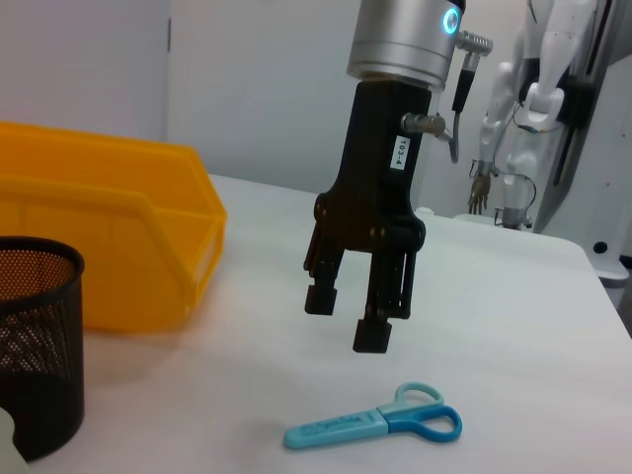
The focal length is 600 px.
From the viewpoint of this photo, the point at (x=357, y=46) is 32.7 cm away.
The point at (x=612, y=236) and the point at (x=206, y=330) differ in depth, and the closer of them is the point at (x=206, y=330).
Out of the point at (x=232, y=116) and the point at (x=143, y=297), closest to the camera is the point at (x=143, y=297).
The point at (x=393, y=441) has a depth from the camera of 38.9 cm.
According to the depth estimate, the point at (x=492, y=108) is 226.0 cm from the camera.
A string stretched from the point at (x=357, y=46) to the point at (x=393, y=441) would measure 24.4 cm.
